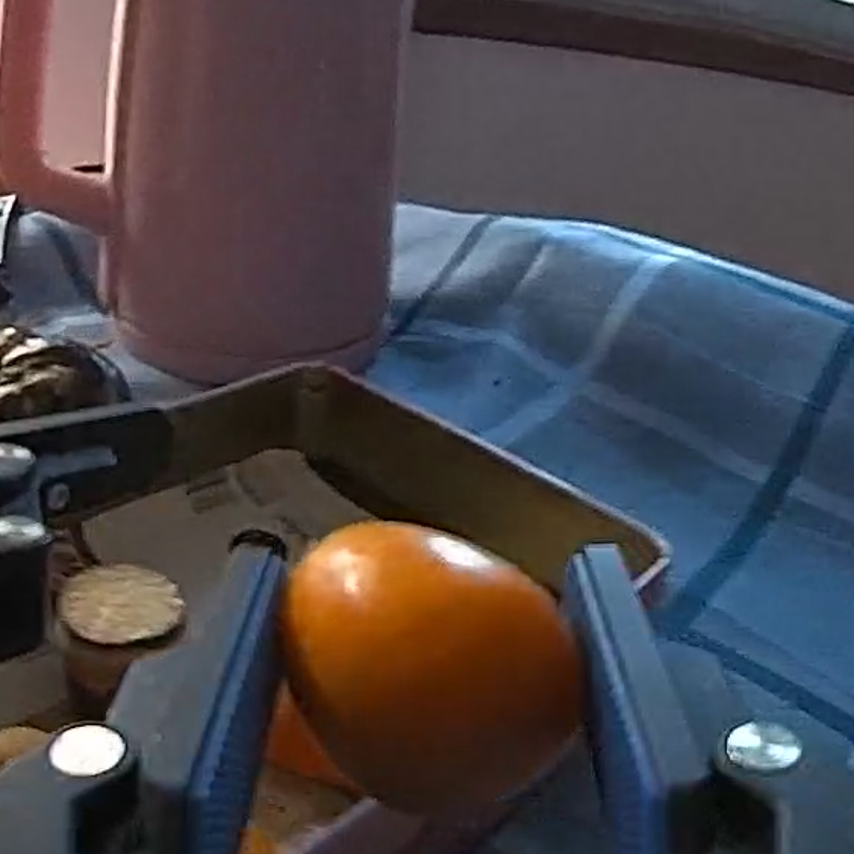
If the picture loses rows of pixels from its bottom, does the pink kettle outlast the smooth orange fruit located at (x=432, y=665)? yes
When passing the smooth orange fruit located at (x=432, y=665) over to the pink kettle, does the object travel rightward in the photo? no
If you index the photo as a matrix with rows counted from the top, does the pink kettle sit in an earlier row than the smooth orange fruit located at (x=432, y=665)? yes
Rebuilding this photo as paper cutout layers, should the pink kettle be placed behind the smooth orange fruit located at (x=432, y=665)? yes
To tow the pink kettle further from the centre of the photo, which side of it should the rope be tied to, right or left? left
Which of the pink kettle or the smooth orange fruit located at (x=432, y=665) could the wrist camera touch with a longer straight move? the pink kettle
